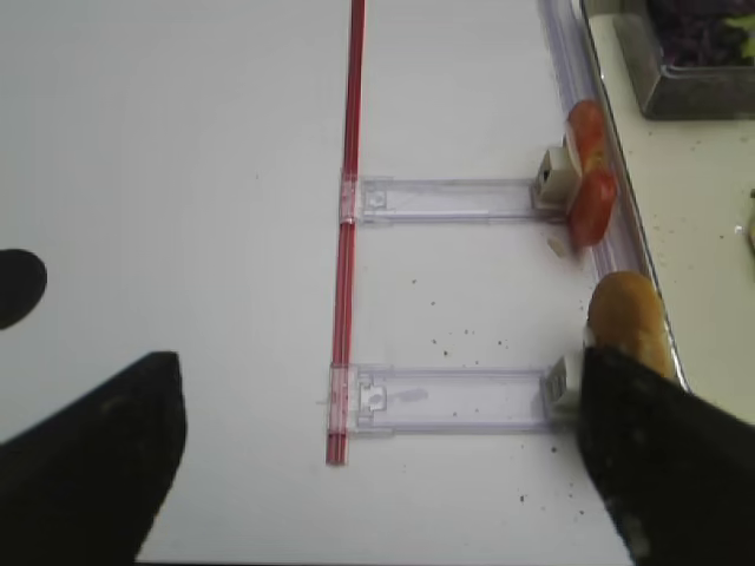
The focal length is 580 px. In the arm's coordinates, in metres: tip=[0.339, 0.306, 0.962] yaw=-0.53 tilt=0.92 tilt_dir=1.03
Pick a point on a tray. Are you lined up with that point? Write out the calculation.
Tray: pixel (642, 254)
Where the gripper would land if lowered straight down: (373, 519)
Offset right in the image ≈ 0.168 m
Offset up in the image ≈ 0.149 m
Image right, in the arm's axes = (cos(yaw), sin(yaw)) = (cos(-0.53), sin(-0.53)) = (0.863, -0.506)
Image up, in the arm's axes = (-sin(yaw), cos(yaw)) = (0.506, 0.863)
Move = offset right * image right + offset up * image up = 0.168 * (0.863, -0.506) + 0.149 * (0.506, 0.863) = (0.220, 0.044) m
New position = tip + move = (0.339, 0.306) + (0.220, 0.044) = (0.559, 0.350) m
Length of the move = sqrt(0.220^2 + 0.044^2) = 0.224 m
Lined up (within 0.02 m)? 0.224 >= 0.02, so no
